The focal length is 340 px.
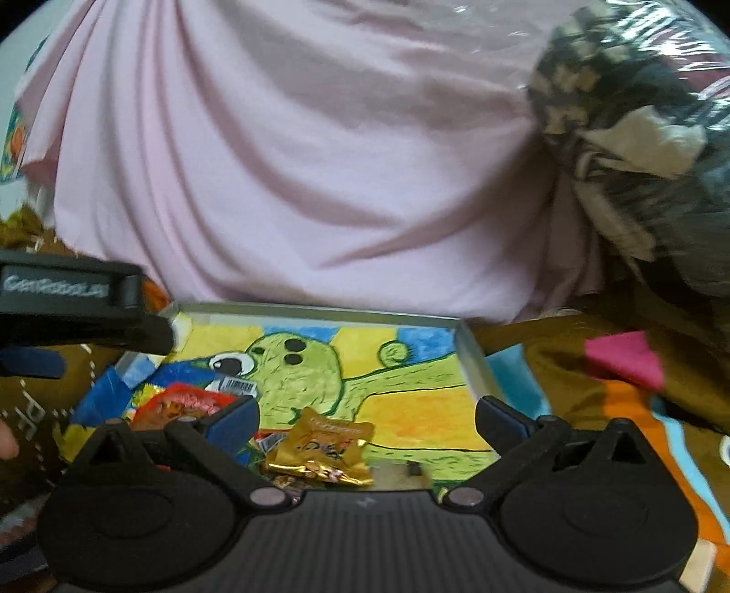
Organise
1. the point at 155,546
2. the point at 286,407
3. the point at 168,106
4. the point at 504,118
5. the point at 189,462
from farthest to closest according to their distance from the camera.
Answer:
the point at 504,118
the point at 168,106
the point at 286,407
the point at 189,462
the point at 155,546

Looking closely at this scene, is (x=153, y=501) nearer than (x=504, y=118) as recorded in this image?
Yes

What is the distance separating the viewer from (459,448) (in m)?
0.254

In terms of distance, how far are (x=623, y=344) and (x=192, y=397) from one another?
16.07 inches

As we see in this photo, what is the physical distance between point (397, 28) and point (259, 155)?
285 mm

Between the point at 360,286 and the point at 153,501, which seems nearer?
the point at 153,501

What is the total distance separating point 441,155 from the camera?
0.402m

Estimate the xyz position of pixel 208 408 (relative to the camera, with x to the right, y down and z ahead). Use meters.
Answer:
(-0.131, 0.075, 0.248)

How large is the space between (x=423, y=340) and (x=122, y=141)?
1.509ft

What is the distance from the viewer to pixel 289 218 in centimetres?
38.9

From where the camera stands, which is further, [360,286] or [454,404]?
[360,286]

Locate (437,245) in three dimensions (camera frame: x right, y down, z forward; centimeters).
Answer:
(8.9, -9.2, 42.1)

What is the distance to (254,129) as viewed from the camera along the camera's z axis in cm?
36.2

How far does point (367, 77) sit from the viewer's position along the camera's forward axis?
14.15 inches

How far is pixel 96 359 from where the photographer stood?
23.1cm

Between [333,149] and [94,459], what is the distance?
0.409 m

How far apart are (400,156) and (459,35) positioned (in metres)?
0.217

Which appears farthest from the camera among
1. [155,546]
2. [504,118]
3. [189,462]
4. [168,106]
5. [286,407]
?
[504,118]

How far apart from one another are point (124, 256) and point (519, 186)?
1.802ft

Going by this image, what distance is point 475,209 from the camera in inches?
16.27

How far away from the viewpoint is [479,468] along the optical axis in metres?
0.235

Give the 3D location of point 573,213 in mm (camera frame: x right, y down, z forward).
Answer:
(302, -152, 413)

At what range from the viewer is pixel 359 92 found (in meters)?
0.369
